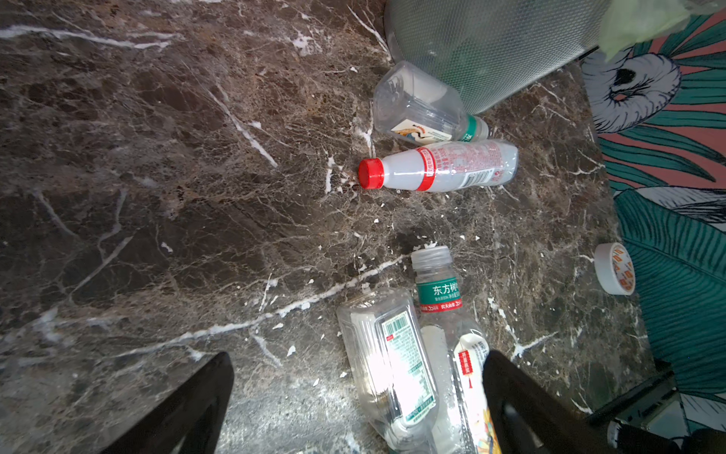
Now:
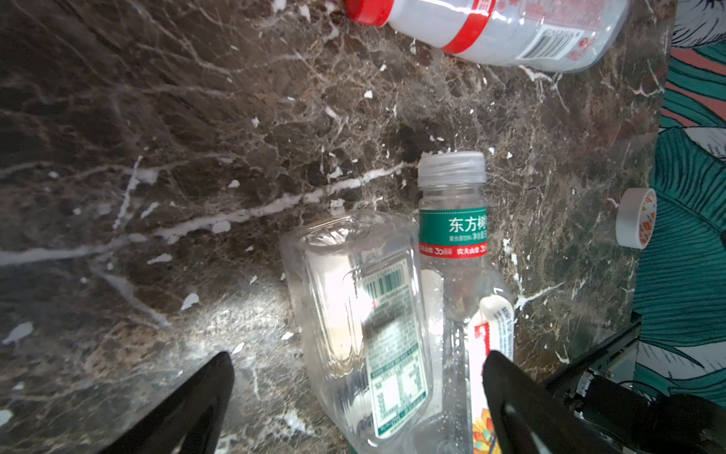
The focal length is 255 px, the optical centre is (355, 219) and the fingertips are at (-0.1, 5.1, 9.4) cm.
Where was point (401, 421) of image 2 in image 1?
[419, 414]
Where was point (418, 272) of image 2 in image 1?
[414, 318]
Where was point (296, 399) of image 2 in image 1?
[352, 424]
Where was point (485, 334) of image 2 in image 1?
[467, 358]
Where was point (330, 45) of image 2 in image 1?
[353, 201]
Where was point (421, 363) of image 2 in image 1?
[426, 375]
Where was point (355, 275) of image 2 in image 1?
[379, 322]
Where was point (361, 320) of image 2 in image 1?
[385, 346]
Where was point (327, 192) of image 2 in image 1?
[359, 279]
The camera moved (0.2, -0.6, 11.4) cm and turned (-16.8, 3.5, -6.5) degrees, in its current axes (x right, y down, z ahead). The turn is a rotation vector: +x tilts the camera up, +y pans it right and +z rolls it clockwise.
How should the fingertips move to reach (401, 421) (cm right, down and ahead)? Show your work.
Match in image 1: (419, 414)
Lens distortion: small
Corrected for the turn = (419, 414) rotated by (16.8, -3.5, 6.5) degrees = (379, 318)
Shift in y = 318 - 421 = -103 px
Pixels from centre = 318 - 219 = 99 px
Depth = (focal length × move down - pixels from centre × move ahead) / shift = (255 × (-0.6) - 99 × 11.4) / (-103) = (-153 - 1128.6) / (-103) = -1281.6 / (-103) = 12.4 cm
Right of the camera ≈ 2.2 cm
Down from the camera ≈ 9.2 cm
Offset = (right, down, depth) - fingertips = (2.2, 9.2, 12.4) - (-0.1, 5.1, 9.4) = (2.3, 4.1, 3.0) cm
Between the fingers? no
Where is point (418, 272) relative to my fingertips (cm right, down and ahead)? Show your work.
Match in image 1: (414, 318)
Lens distortion: small
Corrected for the turn = (414, 318) rotated by (16.8, -3.5, 6.5) degrees = (388, 243)
Shift in x = 388 - 418 = -30 px
Pixels from centre = 388 - 355 = 33 px
Depth = (focal length × move right - pixels from centre × move ahead) / shift = (255 × 0.2 - 33 × 11.4) / (-30) = (51 - 376.2) / (-30) = -325.2 / (-30) = 10.8 cm
Right of the camera = (x - centre x) × depth / focal length = (418 - 355) × 10.8 / 255 = 2.7 cm
Down from the camera = (y - centre y) × depth / focal length = (272 - 219) × 10.8 / 255 = 2.2 cm
Offset = (right, down, depth) - fingertips = (2.7, 2.2, 10.8) - (-0.1, 5.1, 9.4) = (2.8, -2.9, 1.4) cm
Between the fingers? no
